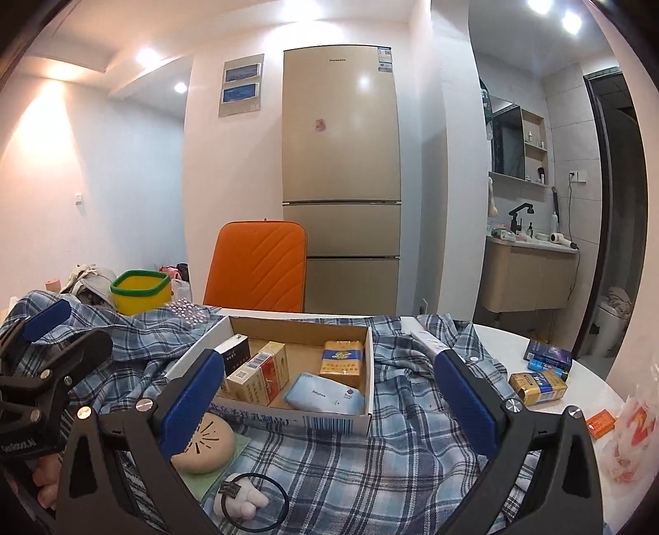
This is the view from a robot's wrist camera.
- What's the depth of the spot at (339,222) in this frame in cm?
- 108 centimeters from the camera.
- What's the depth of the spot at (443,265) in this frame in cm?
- 117 centimeters from the camera.
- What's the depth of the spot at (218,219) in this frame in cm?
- 164 centimeters from the camera.
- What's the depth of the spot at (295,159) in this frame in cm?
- 101 centimeters from the camera.
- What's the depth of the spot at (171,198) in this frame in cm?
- 281 centimeters from the camera.
